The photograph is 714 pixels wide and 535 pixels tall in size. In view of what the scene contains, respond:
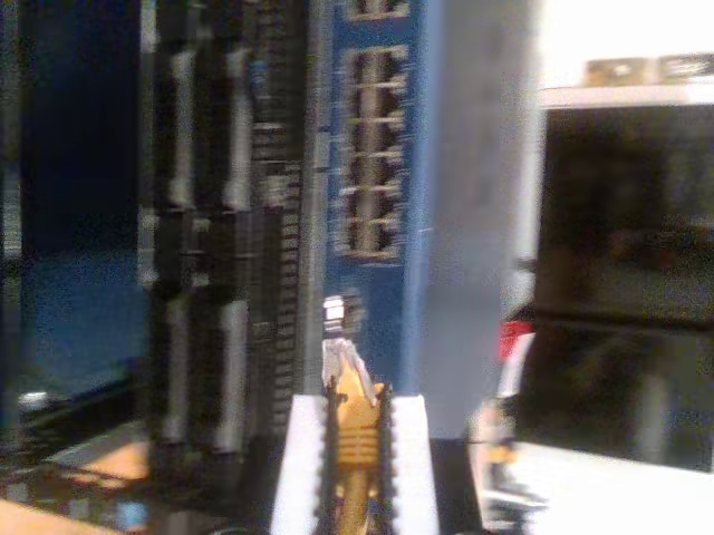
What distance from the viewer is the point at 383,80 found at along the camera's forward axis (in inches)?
11.24

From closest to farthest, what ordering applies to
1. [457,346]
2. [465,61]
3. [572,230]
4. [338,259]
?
[338,259] < [465,61] < [457,346] < [572,230]

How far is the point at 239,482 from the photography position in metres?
0.317

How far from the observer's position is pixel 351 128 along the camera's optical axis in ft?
0.960

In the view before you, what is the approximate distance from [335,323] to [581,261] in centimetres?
74.4

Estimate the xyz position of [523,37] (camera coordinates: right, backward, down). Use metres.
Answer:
(0.109, -0.470, -0.157)

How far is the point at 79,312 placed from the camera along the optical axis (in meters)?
0.418

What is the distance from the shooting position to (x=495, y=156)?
41.7 centimetres

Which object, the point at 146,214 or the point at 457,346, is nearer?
the point at 146,214

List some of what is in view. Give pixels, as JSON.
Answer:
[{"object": "cable", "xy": [354, 428]}]

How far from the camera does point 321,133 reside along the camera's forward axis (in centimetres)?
29.6

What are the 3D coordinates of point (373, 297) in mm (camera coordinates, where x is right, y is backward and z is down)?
(3, -295, 14)

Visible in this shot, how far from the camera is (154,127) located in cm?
31.5

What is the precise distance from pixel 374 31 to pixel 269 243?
100 mm

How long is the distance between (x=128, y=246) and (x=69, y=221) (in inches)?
2.01

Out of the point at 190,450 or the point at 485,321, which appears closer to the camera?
the point at 190,450

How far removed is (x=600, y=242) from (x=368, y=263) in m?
0.745

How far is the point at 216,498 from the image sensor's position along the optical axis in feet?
1.055
